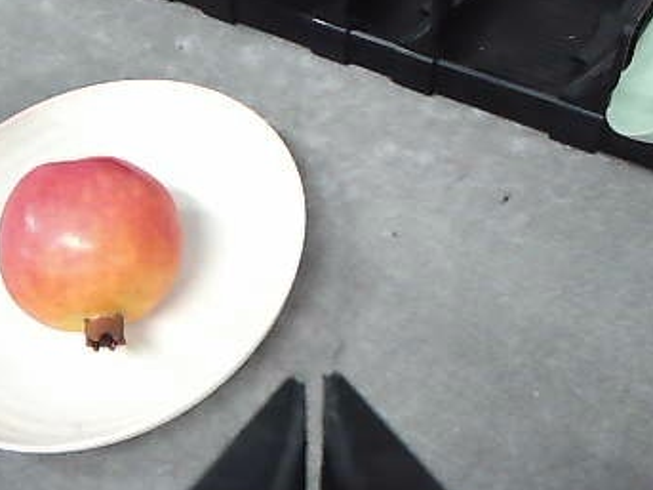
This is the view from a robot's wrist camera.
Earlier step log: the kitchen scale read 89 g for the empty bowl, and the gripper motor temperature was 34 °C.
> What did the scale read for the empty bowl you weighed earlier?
The scale read 89 g for the empty bowl.
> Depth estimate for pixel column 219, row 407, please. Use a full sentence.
The distance from the camera to pixel column 219, row 407 is 37.5 cm.
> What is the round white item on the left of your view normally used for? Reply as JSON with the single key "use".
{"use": "holding or serving food"}
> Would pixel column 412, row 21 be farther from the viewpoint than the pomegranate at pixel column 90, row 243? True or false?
true
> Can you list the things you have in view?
I can see a pomegranate, a white plate, a black tray or crate, part of a pale green object, and my dark gripper fingers on a grey surface.
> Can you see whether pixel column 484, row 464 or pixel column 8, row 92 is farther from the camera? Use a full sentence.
Of pixel column 484, row 464 and pixel column 8, row 92, the camera is farther from pixel column 8, row 92.
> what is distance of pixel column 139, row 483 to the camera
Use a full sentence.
Seen from the camera, pixel column 139, row 483 lies at a depth of 36.1 cm.
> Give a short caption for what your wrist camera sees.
Pomegranate on a white plate
